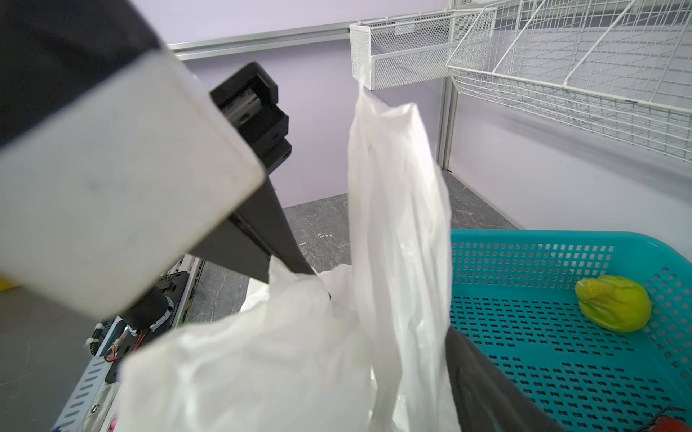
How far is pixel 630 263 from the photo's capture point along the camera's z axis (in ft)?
1.180

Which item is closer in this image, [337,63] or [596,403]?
[596,403]

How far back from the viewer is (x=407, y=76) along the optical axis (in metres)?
0.502

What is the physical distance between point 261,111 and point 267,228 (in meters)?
0.056

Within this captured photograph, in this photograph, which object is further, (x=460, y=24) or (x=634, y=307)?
(x=460, y=24)

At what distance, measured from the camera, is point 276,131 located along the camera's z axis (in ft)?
0.426

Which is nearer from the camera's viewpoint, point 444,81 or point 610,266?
point 610,266

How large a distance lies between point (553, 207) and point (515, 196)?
88 mm

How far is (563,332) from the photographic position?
36.1cm

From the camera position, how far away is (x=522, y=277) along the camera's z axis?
40.8 centimetres

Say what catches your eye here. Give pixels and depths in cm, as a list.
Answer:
- teal basket (561, 318): 37.7 cm
- green fruit (613, 302): 33.0 cm

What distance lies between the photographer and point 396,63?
19.02 inches

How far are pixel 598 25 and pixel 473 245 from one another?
13.85 inches

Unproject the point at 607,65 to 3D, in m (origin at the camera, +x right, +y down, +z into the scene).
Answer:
(0.376, -0.194, 0.353)

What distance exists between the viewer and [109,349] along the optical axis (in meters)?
0.418

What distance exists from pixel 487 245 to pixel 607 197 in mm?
209

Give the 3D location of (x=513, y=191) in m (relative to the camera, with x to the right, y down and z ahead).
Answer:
(0.383, -0.035, 0.568)

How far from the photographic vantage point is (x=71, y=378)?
39.1cm
